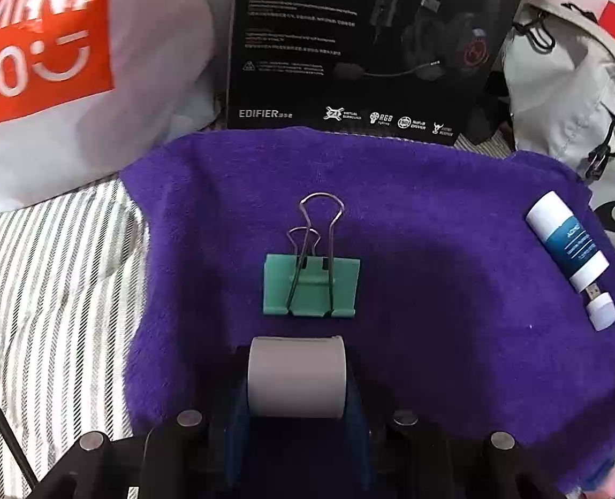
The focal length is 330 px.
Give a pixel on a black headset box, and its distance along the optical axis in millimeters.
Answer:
(376, 18), 178 millimeters

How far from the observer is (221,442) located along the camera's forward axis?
0.067 m

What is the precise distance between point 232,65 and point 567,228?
262mm

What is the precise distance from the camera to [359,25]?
0.595 ft

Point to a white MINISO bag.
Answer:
[32,40]

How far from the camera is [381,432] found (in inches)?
2.83

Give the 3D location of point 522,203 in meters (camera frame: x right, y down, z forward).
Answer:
(0.174, -0.040, 0.224)

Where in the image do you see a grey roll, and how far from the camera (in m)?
(296, 376), 0.095 m

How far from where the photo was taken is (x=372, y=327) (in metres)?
0.147

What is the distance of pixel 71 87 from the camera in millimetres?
107

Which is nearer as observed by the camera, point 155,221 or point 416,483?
point 416,483

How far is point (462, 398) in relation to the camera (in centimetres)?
13.1

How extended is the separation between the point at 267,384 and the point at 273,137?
12.9cm

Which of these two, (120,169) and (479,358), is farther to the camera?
(120,169)

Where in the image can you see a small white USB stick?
(602, 308)

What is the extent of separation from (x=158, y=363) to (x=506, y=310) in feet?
0.597

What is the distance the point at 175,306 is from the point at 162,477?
0.214ft

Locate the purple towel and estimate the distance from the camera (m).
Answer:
(435, 248), 0.186 m

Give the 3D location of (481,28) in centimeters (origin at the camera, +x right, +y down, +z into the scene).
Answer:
(13.4, -17.2, 18.3)

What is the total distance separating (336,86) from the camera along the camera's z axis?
0.219 metres

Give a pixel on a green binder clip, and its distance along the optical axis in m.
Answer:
[310,286], 0.140 m

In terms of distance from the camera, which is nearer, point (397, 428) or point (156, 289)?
point (397, 428)

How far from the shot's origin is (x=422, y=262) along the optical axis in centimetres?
17.7
